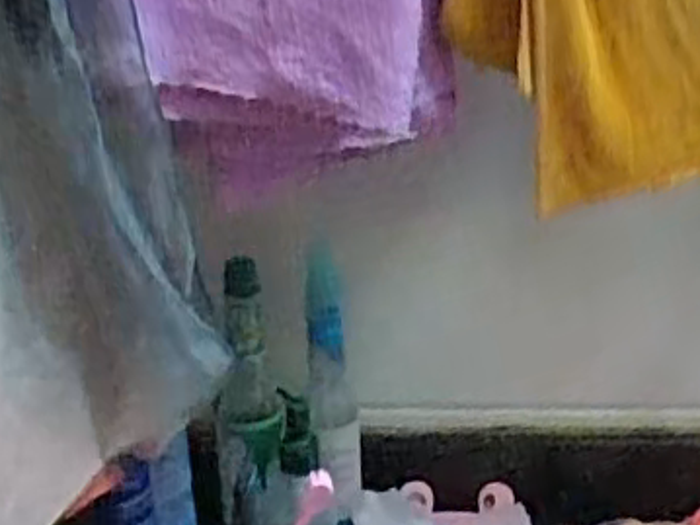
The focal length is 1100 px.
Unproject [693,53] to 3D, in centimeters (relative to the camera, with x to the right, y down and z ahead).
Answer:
(18.8, -11.5, 59.5)

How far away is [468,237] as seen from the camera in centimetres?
76.0

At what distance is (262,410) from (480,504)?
19.0cm

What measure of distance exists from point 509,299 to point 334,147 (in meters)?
0.25

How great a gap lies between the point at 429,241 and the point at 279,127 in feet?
0.61

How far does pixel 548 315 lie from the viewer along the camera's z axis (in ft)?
2.71

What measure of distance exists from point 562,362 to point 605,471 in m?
0.11

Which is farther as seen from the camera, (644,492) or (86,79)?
(644,492)

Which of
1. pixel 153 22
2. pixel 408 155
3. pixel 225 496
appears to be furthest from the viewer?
pixel 225 496

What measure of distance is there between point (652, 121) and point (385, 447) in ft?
1.21

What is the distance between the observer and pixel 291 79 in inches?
22.63

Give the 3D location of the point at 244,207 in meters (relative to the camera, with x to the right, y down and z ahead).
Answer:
(-0.061, -0.032, 0.659)

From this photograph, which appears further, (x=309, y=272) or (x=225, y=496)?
(x=225, y=496)

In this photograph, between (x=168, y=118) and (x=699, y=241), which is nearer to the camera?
(x=168, y=118)

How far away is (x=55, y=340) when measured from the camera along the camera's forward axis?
0.62 m

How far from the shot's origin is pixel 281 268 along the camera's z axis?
2.364ft

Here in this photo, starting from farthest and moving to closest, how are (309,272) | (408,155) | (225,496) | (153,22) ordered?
(225,496) → (309,272) → (408,155) → (153,22)

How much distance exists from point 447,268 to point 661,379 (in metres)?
0.21

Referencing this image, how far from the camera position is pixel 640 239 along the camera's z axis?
79.0 cm

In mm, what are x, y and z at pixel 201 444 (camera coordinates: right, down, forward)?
(-109, 135, 822)

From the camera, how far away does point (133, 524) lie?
0.73 meters

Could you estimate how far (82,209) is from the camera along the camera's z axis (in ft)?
1.91

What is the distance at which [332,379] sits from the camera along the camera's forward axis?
0.82 meters
